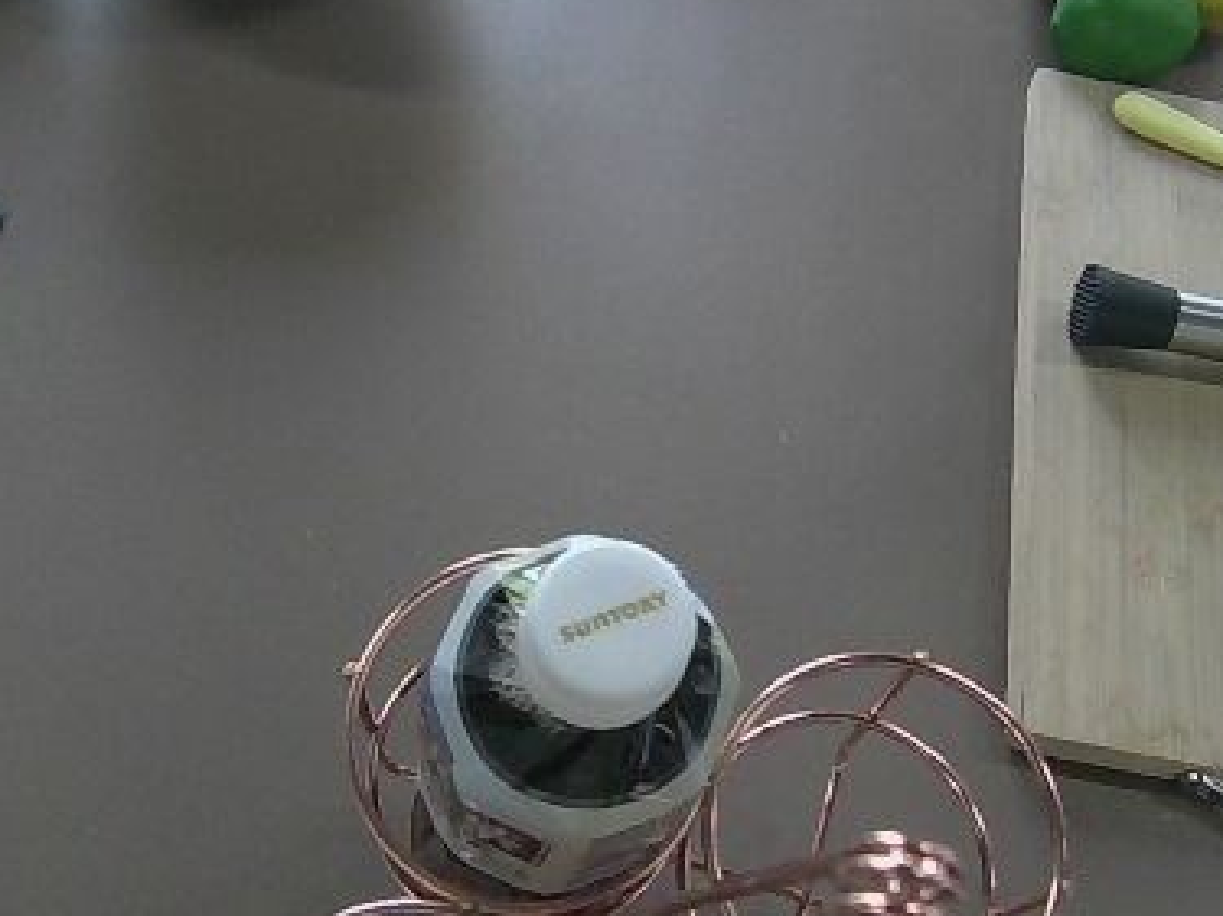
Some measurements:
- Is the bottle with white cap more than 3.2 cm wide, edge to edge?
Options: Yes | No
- Yes
